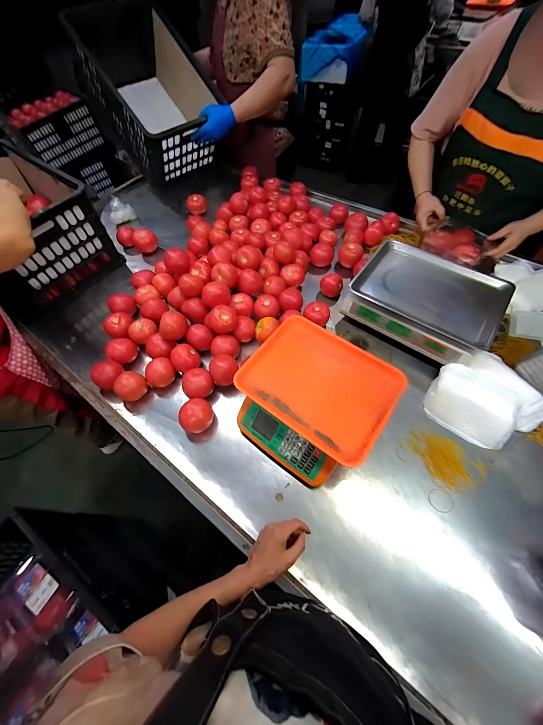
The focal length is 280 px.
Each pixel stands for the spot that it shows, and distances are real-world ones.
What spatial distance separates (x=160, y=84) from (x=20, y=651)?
1.986 m

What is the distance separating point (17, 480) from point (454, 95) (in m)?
2.423

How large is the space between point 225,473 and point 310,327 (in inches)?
14.90

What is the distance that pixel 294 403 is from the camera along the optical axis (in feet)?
1.912

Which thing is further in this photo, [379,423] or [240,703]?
[379,423]

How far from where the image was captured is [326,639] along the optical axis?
0.926 ft

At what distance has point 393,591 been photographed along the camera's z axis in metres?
0.497

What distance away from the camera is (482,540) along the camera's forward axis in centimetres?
58.4

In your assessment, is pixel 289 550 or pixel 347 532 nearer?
pixel 289 550

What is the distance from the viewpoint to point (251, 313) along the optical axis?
812mm

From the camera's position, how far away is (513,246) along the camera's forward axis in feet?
2.741

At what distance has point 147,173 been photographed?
1.121 m

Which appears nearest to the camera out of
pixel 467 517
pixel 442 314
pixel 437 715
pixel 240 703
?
pixel 240 703

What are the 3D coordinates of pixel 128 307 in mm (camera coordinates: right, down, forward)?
(-438, -169, 856)

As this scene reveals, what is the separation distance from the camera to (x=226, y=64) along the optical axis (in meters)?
1.054

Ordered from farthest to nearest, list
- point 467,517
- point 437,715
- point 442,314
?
point 442,314 → point 467,517 → point 437,715

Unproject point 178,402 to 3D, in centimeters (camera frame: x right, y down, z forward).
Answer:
(-23.7, 10.3, 71.2)

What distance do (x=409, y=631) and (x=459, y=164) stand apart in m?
1.143

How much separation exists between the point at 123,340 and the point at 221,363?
0.294m

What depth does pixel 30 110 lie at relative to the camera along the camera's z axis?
1.689 metres

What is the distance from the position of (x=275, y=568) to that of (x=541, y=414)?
25.48 inches

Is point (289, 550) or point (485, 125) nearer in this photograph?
point (289, 550)

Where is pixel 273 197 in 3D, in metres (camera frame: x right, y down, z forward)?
(0.008, -0.654, 1.112)
